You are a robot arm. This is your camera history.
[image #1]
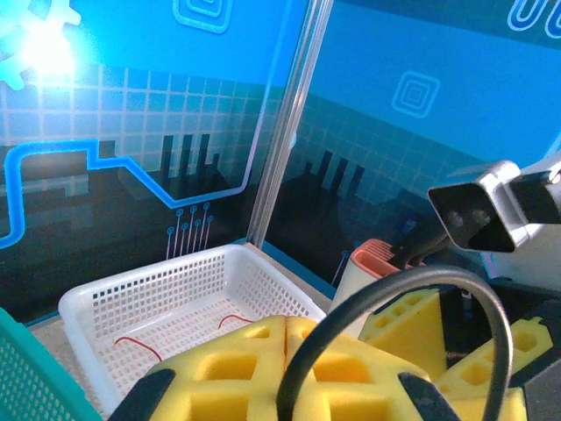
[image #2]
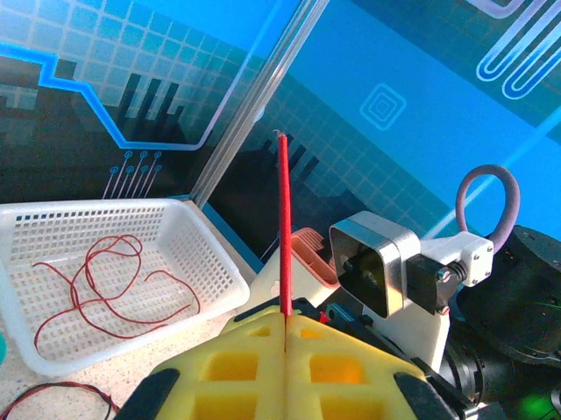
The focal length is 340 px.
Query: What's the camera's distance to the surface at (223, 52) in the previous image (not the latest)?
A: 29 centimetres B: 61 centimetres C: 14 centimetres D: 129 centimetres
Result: B
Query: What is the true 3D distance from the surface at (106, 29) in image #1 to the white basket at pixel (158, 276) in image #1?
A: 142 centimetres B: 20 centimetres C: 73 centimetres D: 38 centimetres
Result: D
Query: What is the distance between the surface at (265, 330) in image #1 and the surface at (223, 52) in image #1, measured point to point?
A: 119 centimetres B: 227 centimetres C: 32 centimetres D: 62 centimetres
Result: D
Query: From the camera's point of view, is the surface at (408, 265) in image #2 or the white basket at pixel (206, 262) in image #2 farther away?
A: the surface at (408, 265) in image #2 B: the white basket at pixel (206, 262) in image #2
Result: B
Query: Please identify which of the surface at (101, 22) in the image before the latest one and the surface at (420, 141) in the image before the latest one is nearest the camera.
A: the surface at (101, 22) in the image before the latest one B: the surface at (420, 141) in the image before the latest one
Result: A
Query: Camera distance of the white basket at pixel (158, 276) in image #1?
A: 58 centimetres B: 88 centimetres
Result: A
